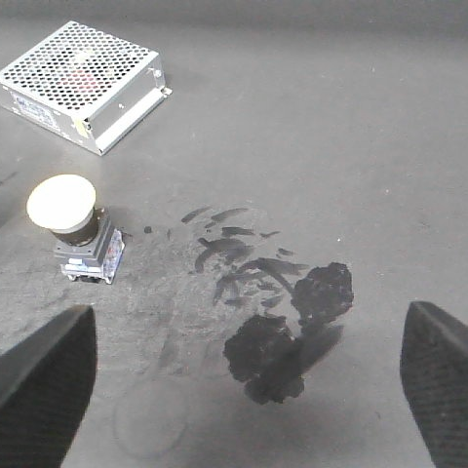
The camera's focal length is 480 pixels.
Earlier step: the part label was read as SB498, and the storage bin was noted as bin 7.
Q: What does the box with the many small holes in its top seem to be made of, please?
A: It seems to be made of silver-coloured metal.
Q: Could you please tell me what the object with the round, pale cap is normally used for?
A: Pressing to switch a circuit
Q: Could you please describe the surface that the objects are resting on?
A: They are on a flat, dark grey surface with some darker, wet-looking marks.
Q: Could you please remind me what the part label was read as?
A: SB498
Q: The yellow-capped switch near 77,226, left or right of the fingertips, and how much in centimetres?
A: left by 10.2 centimetres
